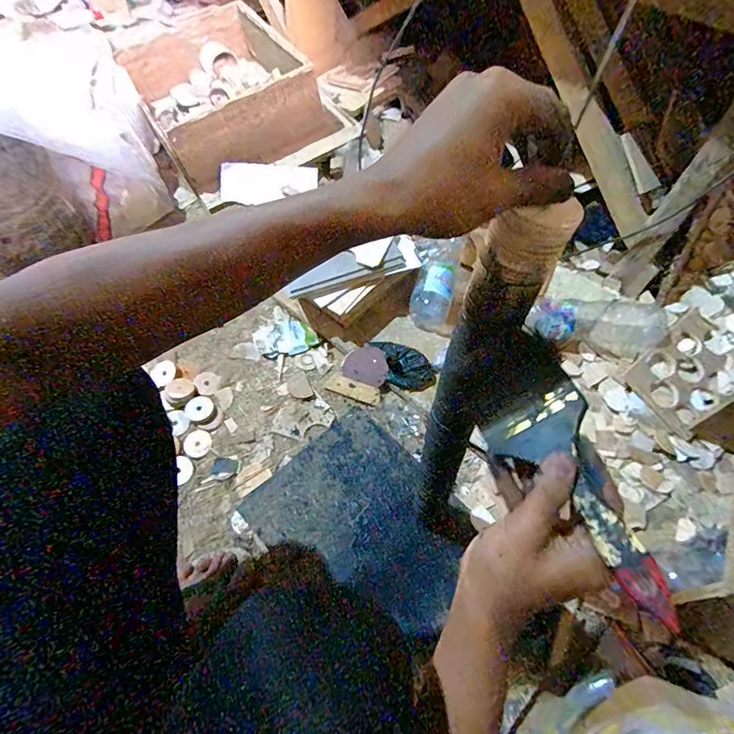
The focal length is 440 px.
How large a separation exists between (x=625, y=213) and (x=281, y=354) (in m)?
0.811

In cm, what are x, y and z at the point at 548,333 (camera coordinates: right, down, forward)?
(38.3, -7.1, 92.3)

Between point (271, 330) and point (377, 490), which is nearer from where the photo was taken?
point (377, 490)

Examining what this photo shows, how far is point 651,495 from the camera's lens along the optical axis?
80.0 cm

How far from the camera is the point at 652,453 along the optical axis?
83.9 cm

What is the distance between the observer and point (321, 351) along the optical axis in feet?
3.071

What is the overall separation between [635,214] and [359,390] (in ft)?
2.335

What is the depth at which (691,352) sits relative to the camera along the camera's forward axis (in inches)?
36.02

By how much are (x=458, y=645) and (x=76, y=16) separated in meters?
2.456

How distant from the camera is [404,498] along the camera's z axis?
0.760 m

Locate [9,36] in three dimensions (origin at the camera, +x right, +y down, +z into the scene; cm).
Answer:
(-100.1, -92.4, 122.5)

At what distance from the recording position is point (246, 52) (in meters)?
1.340

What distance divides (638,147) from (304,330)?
0.784 meters

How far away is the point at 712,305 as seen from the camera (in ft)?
3.127

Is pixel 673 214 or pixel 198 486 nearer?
pixel 198 486

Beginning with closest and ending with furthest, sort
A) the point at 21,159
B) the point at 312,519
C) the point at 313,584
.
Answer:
the point at 313,584 < the point at 312,519 < the point at 21,159

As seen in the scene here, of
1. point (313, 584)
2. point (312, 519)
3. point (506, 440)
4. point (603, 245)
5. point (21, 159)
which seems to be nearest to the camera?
point (506, 440)

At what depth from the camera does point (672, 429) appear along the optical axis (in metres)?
0.854

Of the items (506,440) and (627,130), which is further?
(627,130)

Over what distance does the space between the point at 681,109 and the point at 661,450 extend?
2.098ft

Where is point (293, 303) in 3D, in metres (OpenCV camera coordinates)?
(-0.161, -0.139, 0.964)

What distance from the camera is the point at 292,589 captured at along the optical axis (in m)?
0.461

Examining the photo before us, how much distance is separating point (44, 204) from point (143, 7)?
1446 millimetres
